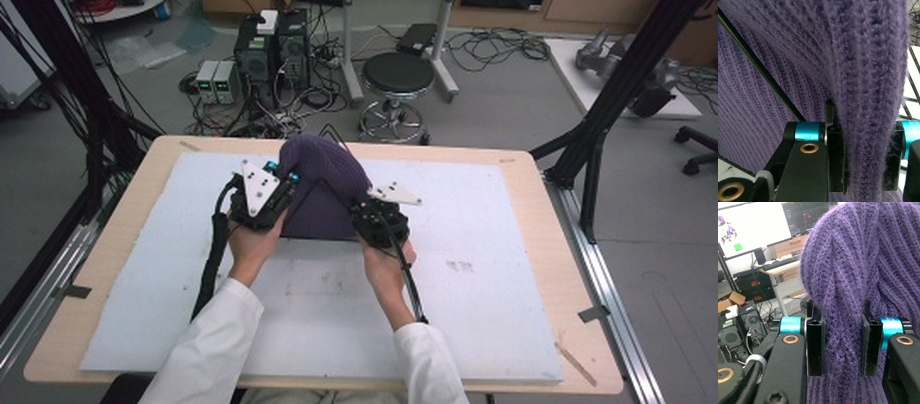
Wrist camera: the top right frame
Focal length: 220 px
Q1. What's the z-distance of the point at 807,100 from the camera?
1) 96 millimeters
2) 57 millimeters
A1. 1) 96 millimeters

Q2. Checking: how far is the point at 768,107 from my camera right now?
1) 114 millimeters
2) 212 millimeters
A2. 1) 114 millimeters

Q3. Is the point at 731,61 less than 200 millimeters out from the lens?
1) No
2) Yes
A3. 2) Yes

Q4. I'd like the distance from the camera to the point at 865,160.
1) 494 millimeters
2) 147 millimeters
3) 80 millimeters
4) 269 millimeters
A4. 3) 80 millimeters

Q5. If I drew a straight line from the point at 891,161 to the point at 875,161, how long would it be, in mm?
A5. 9 millimeters.

Q6. What is the distance between the point at 865,160 and the point at 768,107, measured point to point?
1) 7 millimeters
2) 14 millimeters
3) 28 millimeters
4) 58 millimeters
A6. 4) 58 millimeters

Q7. What's the distance from my viewpoint to the point at 891,161?
1) 183 millimeters
2) 400 millimeters
3) 84 millimeters
4) 38 millimeters
A7. 3) 84 millimeters

